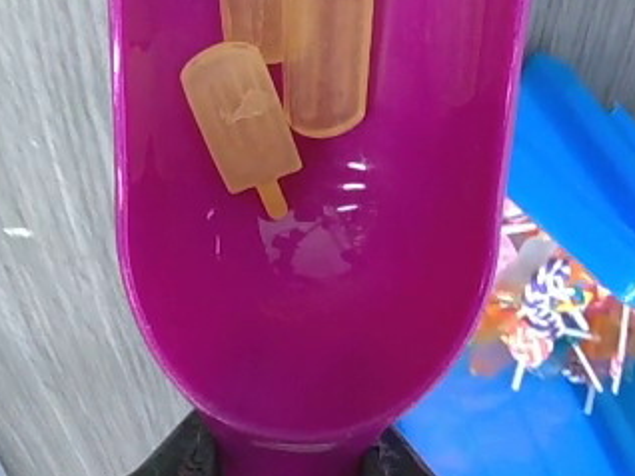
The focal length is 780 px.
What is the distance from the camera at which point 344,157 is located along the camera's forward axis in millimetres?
124

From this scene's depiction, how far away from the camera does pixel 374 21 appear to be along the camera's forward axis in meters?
0.120

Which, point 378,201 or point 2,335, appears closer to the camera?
point 378,201

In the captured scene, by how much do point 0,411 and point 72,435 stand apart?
4.0 centimetres

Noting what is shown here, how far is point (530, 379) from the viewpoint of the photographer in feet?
1.244

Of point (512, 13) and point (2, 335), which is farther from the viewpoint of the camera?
point (2, 335)

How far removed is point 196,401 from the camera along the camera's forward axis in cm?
11.4

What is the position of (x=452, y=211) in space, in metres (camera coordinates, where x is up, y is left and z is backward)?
(0.004, -0.020, -0.119)

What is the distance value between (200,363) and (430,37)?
0.059 meters

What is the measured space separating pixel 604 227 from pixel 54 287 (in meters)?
0.200

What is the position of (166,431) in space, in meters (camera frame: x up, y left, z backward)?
(-0.096, 0.076, -0.383)

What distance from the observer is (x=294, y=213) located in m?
0.125

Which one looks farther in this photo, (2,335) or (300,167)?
(2,335)

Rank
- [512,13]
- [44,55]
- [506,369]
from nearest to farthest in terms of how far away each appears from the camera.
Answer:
[512,13]
[44,55]
[506,369]

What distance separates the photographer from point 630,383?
1.288ft

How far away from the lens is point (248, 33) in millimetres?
118

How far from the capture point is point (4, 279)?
28.7cm

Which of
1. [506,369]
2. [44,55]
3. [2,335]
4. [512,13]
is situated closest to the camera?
[512,13]

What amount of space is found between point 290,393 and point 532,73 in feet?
0.612

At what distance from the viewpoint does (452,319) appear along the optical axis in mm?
117

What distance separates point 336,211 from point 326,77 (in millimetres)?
20

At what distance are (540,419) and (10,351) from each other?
0.241 meters

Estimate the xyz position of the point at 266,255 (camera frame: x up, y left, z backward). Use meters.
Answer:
(-0.003, 0.008, -0.125)
